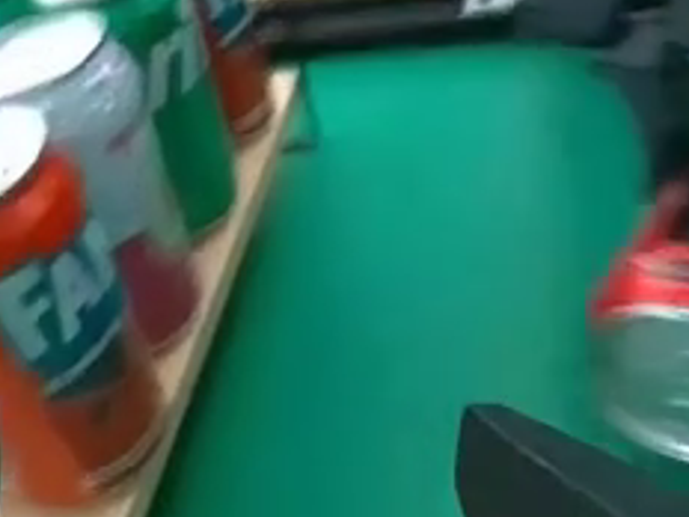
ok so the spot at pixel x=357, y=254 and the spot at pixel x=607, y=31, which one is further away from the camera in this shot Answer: spot at pixel x=357, y=254
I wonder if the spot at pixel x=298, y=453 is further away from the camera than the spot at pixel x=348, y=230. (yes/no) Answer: No
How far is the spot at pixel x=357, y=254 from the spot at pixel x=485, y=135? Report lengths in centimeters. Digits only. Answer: 10.9
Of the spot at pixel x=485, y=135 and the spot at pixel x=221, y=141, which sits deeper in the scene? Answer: spot at pixel x=485, y=135
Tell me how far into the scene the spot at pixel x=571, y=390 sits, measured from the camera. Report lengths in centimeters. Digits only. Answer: 38.7
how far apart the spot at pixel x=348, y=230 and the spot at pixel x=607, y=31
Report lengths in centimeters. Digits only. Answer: 17.7
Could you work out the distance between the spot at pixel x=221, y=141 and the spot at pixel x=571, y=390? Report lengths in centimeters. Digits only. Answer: 17.1
